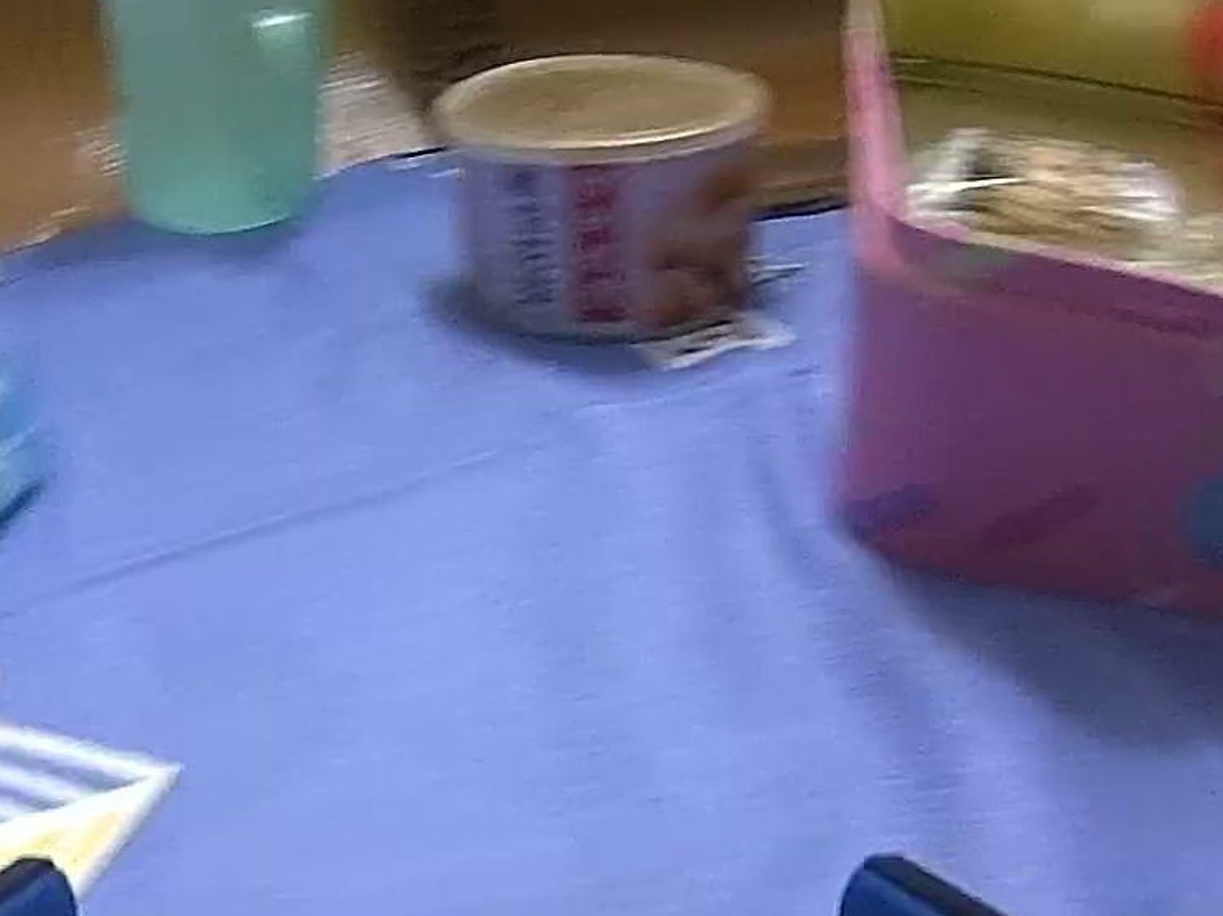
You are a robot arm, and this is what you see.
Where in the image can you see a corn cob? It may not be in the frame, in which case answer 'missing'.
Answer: missing
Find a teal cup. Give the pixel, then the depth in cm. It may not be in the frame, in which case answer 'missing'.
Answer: 213,64, 36.1 cm
